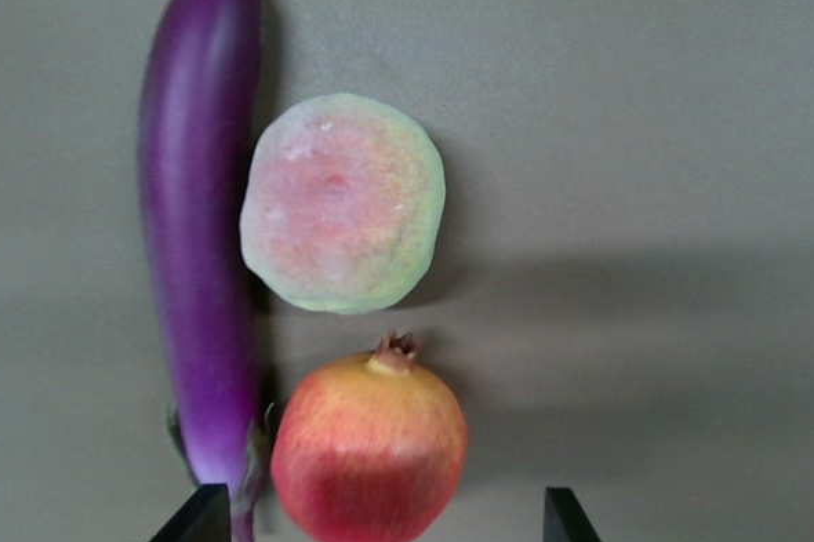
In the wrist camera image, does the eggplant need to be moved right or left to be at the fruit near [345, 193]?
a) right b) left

a

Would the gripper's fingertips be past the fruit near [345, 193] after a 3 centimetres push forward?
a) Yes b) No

a

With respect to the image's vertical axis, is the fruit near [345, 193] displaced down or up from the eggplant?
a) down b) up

a

